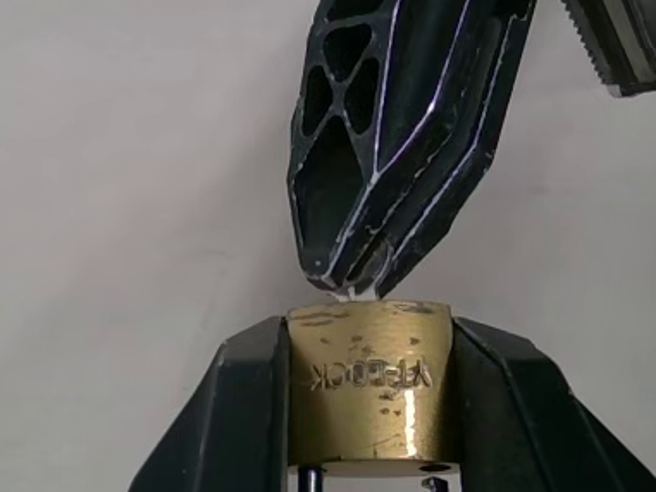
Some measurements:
The distance of the surface at x=407, y=417 from the surface at x=31, y=346 is about 13.6 centimetres.
From where the picture was taken, the brass padlock near x=367, y=386 is about 8.4 centimetres away.
Between the surface at x=31, y=346 and the surface at x=484, y=21, the one lying at greater depth is the surface at x=31, y=346.
